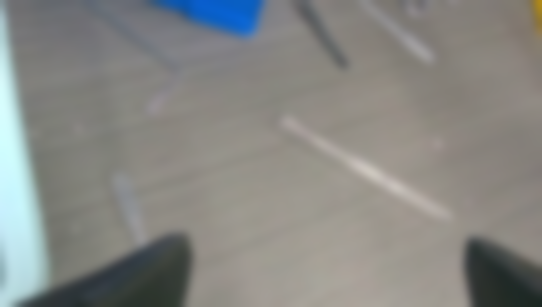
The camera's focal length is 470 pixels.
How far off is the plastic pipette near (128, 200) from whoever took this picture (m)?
0.352 m
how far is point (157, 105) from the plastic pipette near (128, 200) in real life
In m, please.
0.077 m
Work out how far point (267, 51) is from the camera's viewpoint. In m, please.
0.418 m
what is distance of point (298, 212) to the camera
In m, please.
0.384 m
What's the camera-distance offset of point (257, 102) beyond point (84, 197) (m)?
0.054 m
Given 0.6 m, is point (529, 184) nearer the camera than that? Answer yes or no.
yes
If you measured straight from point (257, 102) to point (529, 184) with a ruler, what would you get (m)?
0.290 m
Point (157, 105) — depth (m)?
0.380 m
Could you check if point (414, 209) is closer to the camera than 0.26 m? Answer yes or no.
no
